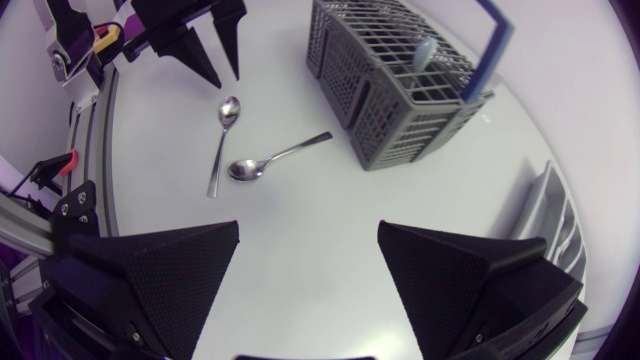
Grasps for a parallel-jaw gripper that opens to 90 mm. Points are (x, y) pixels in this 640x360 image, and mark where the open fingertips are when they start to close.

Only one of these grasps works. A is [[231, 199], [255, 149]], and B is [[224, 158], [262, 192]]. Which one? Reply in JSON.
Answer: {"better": "B", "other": "slips"}

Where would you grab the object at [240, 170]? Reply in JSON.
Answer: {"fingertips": [[225, 155], [264, 192]]}

